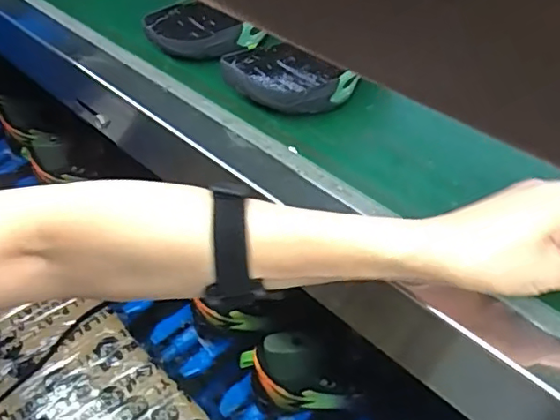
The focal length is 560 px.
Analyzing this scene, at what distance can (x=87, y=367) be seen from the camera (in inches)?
29.04

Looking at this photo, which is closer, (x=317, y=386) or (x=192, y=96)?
(x=192, y=96)

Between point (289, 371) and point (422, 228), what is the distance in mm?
393

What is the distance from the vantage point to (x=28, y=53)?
25.45 inches

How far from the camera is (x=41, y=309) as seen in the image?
0.79m

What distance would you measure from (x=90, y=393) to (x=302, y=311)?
0.29 meters

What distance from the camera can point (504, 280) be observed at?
33.3 centimetres

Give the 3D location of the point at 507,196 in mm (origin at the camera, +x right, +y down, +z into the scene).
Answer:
(133, -10, 348)

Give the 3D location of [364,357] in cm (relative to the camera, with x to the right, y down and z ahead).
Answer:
(9.5, 16.7, 68.6)

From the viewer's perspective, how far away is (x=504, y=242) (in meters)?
0.34

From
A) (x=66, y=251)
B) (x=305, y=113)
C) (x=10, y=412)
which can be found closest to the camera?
(x=66, y=251)

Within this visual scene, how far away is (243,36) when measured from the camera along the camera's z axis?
22.17 inches

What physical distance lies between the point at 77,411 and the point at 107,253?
0.46m

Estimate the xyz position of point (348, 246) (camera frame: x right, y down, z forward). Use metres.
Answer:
(0.038, 0.020, 0.330)

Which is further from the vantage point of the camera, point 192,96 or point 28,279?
point 192,96

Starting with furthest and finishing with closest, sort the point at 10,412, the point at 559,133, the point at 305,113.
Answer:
1. the point at 10,412
2. the point at 305,113
3. the point at 559,133

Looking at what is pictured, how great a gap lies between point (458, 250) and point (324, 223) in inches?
3.00

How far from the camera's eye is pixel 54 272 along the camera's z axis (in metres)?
0.32

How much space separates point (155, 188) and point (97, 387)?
47.7cm

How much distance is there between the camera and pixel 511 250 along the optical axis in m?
0.33

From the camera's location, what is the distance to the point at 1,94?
39.58 inches

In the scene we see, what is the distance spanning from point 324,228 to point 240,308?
0.45 meters

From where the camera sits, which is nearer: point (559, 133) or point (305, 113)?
point (559, 133)
